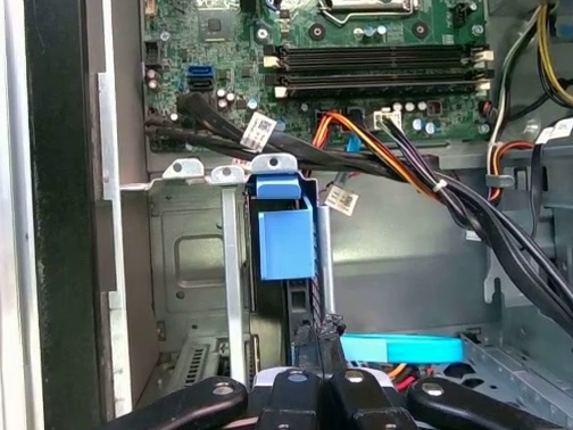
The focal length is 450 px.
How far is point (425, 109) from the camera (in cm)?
32.0
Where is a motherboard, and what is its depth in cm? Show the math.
Location: (296, 6)
Endpoints: (143, 17), (486, 17)
Size in the image = 486 - 143 = 343 px
True size ≈ 24.6 cm
Distance = focal length * true size / size in the image = 450 * 24.6 / 343 = 32.3 cm
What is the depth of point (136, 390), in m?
0.233
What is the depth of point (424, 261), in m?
0.340
